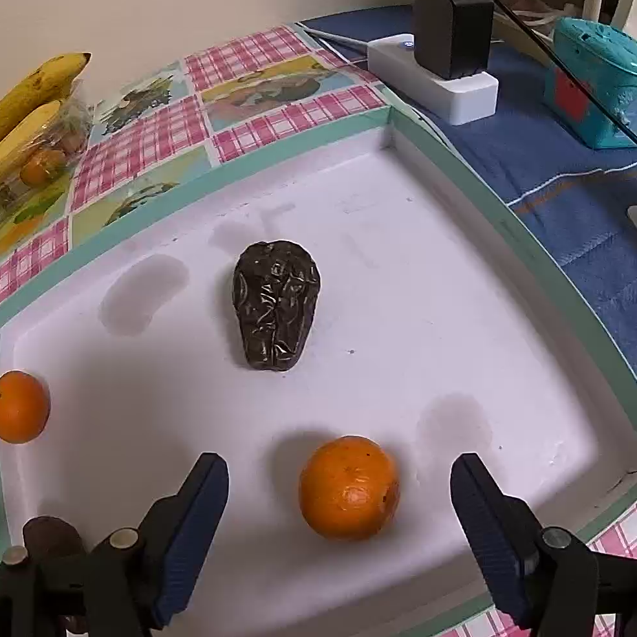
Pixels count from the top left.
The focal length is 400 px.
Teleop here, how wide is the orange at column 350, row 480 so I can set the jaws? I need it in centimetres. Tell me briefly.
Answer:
Looks like 3.1 cm.
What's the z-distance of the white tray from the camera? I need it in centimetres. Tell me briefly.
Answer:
Maybe 16.1 cm.
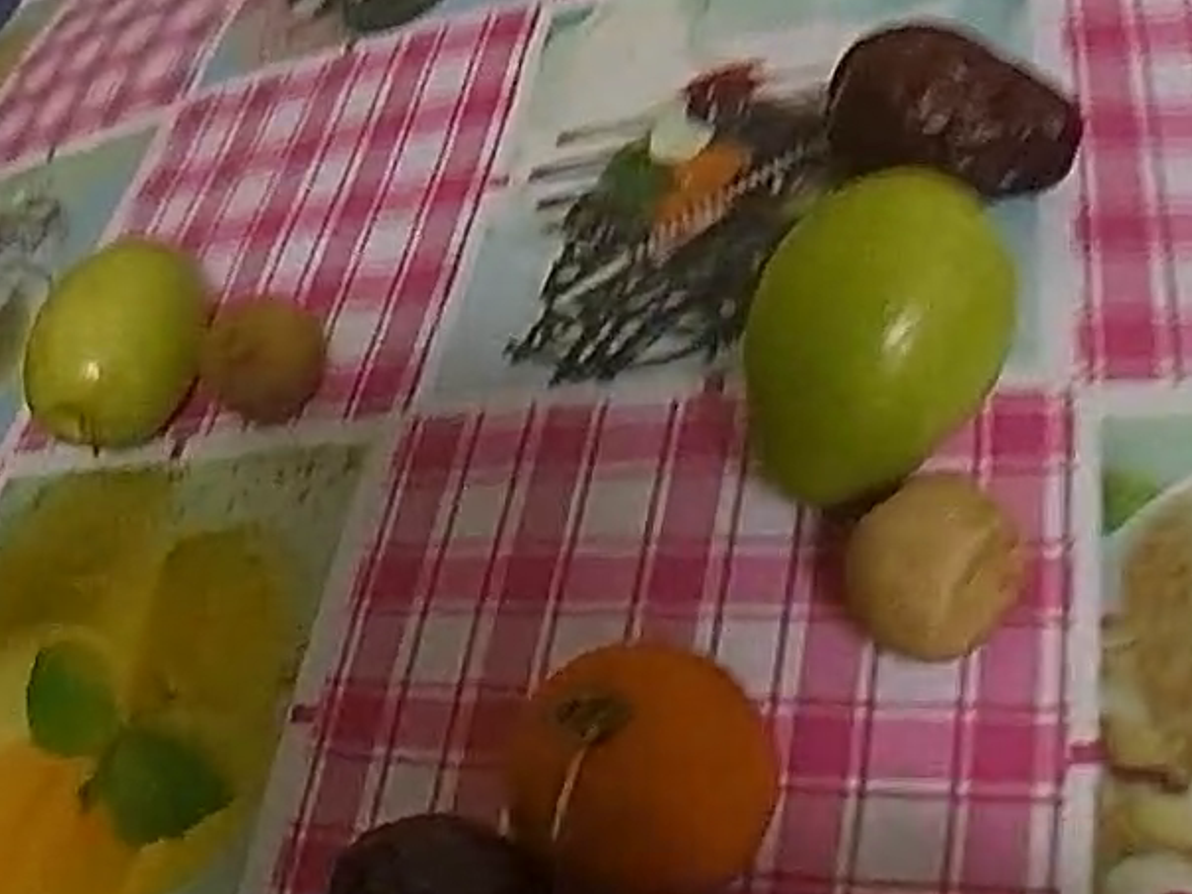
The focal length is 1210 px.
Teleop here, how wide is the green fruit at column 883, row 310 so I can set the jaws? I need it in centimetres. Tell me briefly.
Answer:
Looks like 4.8 cm.
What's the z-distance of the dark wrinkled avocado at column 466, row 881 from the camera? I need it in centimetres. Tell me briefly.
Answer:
Maybe 14.5 cm.
